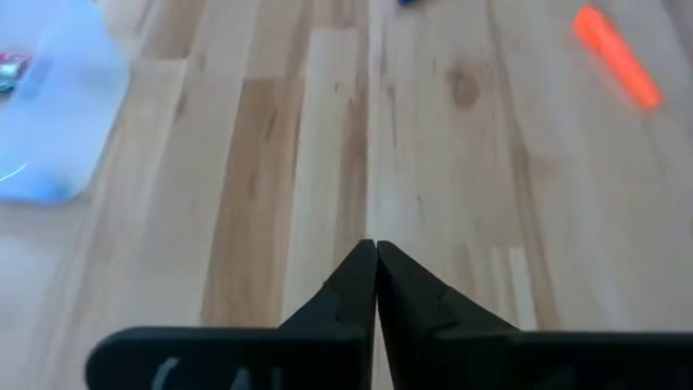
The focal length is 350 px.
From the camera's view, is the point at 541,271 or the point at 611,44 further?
the point at 611,44

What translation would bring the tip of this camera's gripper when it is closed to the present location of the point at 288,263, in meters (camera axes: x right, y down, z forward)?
(-0.044, 0.017, 0.085)

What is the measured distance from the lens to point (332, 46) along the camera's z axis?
25.7cm

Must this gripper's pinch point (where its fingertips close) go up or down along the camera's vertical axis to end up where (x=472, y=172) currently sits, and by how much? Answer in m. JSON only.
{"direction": "up", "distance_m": 0.035}

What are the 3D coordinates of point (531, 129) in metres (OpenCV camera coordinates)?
(0.117, -0.044, 0.223)

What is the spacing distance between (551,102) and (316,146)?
0.518 feet

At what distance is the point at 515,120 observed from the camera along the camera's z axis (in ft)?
0.742

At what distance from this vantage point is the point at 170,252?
199mm

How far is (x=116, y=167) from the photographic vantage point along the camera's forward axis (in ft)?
0.730

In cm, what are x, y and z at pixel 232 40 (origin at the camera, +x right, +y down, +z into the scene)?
(-8.8, -11.9, 26.3)

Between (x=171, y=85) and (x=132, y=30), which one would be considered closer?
(x=171, y=85)

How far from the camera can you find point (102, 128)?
0.225 metres

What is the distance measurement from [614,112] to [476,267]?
5.66 inches

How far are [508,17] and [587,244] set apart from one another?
0.176m

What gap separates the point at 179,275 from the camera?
0.637 feet

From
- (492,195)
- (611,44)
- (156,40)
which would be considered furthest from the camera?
(156,40)

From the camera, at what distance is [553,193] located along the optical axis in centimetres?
20.6

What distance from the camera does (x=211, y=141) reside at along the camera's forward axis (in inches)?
8.97

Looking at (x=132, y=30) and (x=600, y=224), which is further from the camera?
(x=132, y=30)

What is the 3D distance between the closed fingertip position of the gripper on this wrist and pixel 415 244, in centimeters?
9.1

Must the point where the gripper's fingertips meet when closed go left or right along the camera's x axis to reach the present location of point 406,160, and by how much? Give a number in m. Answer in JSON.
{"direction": "right", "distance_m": 0.026}

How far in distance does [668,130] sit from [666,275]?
0.096 m

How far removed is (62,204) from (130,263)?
0.064 m

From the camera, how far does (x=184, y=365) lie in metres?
0.035

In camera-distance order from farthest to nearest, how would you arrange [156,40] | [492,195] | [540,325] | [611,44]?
[156,40] > [611,44] > [492,195] > [540,325]

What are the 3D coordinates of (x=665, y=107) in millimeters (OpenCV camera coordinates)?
(206, -59, 226)

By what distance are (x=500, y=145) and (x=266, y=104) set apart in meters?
0.155
